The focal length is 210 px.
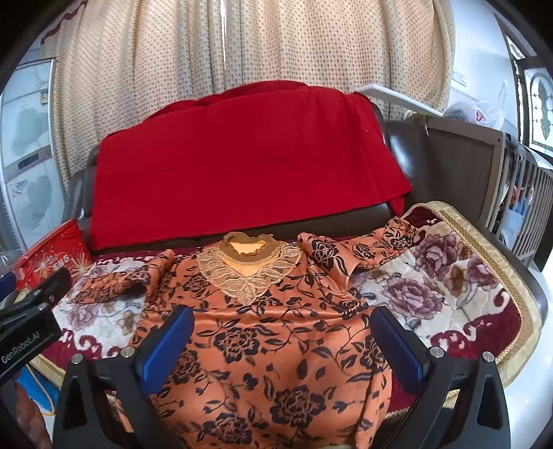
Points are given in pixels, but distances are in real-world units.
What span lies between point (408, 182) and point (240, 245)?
2.108 ft

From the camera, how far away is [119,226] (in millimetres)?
667

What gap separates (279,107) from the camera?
2.046 ft

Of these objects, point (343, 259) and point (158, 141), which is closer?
point (343, 259)

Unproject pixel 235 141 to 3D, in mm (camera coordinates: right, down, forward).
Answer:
(-135, -326, 662)

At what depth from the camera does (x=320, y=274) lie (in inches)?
18.07

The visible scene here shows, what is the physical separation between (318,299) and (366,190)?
1.512 feet

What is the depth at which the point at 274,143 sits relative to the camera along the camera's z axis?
65.4 cm

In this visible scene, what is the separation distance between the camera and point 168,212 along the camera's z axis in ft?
2.21

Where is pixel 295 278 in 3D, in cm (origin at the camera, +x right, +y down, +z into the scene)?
(4.3, 9.0, 45.7)

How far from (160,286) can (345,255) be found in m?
0.45

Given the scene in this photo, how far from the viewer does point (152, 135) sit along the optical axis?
673 mm

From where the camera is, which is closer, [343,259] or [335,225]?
[343,259]

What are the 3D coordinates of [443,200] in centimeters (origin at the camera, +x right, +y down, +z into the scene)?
(58.9, -13.2, 56.5)

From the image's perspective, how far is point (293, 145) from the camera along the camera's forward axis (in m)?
0.66

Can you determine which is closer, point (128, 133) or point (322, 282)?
point (322, 282)

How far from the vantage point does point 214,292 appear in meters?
0.43

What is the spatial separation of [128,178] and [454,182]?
124.0 cm

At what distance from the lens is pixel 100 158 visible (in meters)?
0.71

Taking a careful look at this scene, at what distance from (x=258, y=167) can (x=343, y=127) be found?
350 mm

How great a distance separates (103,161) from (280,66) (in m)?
0.93
